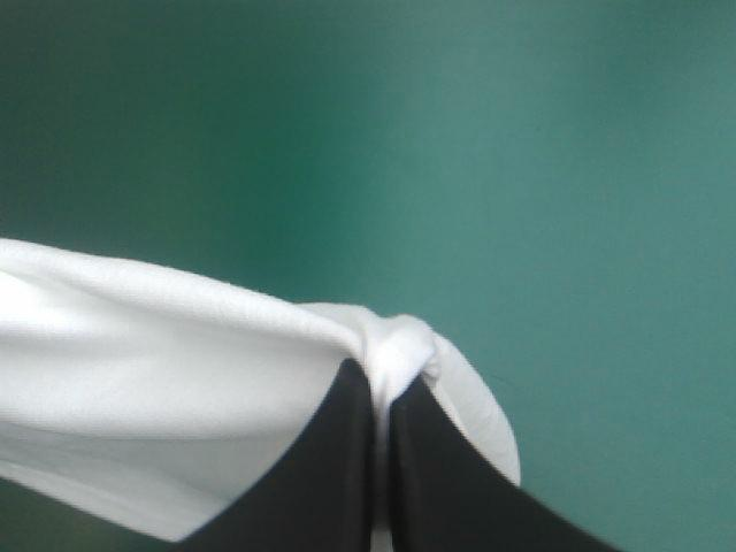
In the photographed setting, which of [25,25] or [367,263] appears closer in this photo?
[367,263]

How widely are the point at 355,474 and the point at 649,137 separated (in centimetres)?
46.7

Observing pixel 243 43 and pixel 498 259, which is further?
pixel 243 43

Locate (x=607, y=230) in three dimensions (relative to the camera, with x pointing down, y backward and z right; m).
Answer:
(-0.015, -0.445, 0.188)

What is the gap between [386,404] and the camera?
9.9 centimetres

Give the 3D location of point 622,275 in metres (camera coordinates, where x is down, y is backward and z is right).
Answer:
(0.020, -0.431, 0.193)

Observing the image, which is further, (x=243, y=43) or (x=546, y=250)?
(x=243, y=43)

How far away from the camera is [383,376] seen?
10.7cm

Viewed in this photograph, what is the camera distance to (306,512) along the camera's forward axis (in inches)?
2.64

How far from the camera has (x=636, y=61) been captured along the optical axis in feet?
1.603

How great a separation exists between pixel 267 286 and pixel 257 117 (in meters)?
0.165

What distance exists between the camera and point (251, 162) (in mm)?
512

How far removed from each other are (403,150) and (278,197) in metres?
0.116

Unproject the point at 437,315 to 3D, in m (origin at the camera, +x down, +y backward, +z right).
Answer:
(0.051, -0.441, 0.055)

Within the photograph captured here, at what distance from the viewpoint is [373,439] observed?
9.9 cm

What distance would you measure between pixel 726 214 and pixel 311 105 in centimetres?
35.3

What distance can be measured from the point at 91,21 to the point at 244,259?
1.085 feet

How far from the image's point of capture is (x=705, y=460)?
0.381 meters

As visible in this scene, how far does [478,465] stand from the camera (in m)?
0.078

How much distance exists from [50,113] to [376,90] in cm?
32.3

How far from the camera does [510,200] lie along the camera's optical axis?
0.465m
